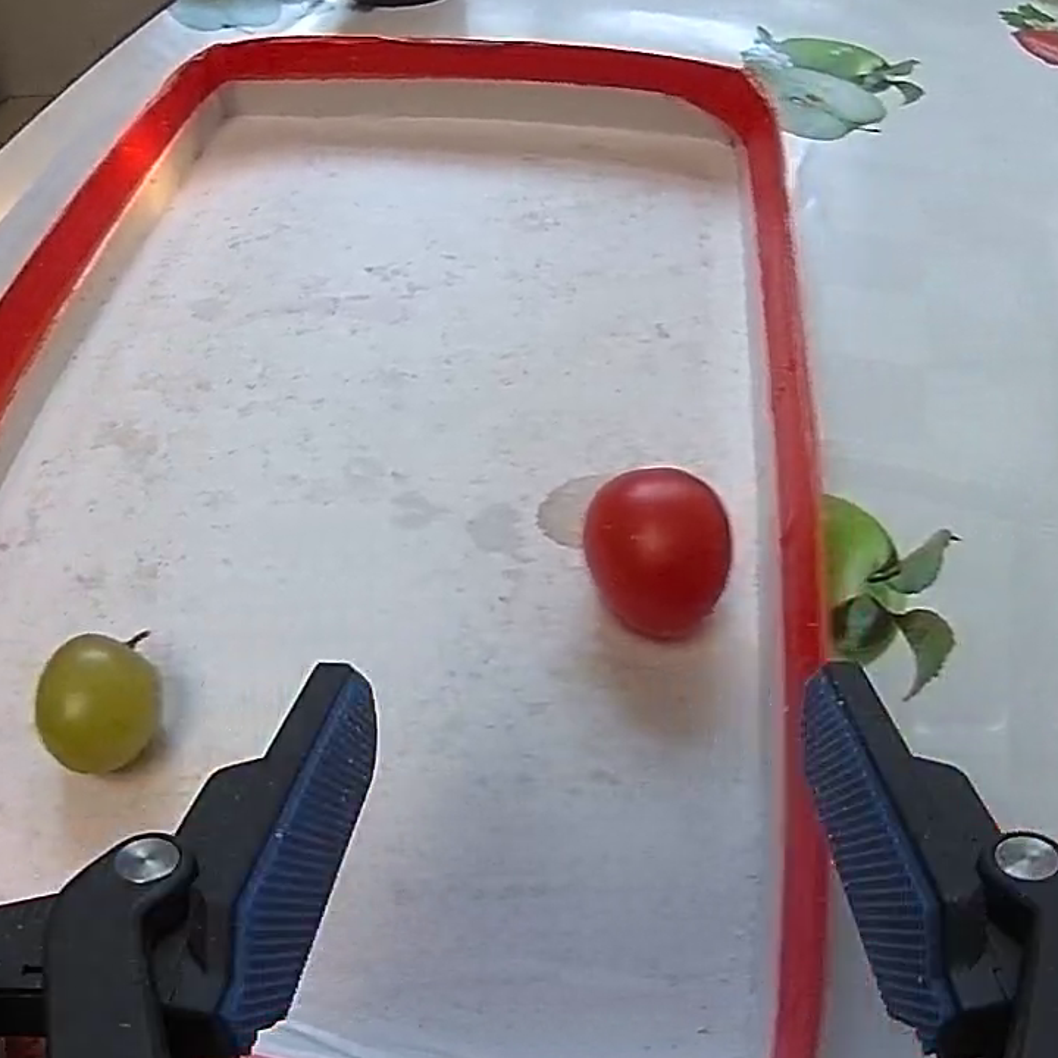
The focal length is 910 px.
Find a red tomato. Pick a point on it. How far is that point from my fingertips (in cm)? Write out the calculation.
Where the fingertips would meet: pixel (583, 683), depth ≈ 13.1 cm
Red tomato: pixel (659, 526), depth ≈ 17.8 cm
Ahead = object depth - fingertip depth = 17.8 - 13.1 = 4.7 cm
Right of the fingertips ≈ 1.5 cm
Down from the fingertips ≈ -1.9 cm
Total distance = √(ahead² + right² + down²) = √(4.7² + 1.5² + (-1.9)²) = 5.3 cm
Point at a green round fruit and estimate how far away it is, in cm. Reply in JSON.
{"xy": [96, 692], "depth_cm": 15.1}
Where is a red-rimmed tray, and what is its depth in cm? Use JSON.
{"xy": [356, 301], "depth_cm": 24.9}
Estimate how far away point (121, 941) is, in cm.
6.2
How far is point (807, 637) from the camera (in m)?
0.168
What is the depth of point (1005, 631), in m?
0.196
